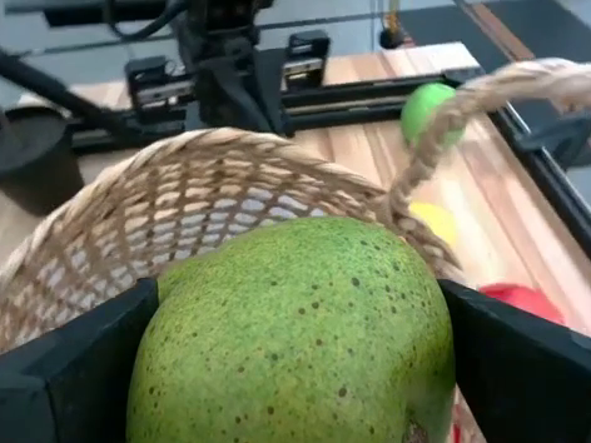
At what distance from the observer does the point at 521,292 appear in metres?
0.343

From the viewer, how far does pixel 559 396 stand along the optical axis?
7.0 centimetres

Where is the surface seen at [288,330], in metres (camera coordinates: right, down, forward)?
(-0.001, 0.020, 0.072)

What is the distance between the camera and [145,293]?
3.59 inches

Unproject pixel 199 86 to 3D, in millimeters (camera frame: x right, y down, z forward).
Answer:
(-79, -111, 329)

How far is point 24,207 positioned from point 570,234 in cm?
62.5

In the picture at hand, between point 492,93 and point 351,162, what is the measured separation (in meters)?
0.402

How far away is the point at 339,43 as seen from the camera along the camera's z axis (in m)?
2.287

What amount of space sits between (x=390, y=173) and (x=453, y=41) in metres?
1.965

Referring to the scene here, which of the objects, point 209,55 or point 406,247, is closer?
point 406,247

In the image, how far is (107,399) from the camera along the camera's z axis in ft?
0.237

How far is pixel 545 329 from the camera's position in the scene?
79mm

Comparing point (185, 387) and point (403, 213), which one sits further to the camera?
point (403, 213)

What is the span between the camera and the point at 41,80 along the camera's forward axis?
1.565 feet

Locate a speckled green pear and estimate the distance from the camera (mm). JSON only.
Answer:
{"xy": [291, 336], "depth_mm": 72}

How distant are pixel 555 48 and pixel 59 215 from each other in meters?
2.597

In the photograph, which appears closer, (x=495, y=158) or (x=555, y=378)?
(x=555, y=378)

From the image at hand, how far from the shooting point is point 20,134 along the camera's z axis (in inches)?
17.46
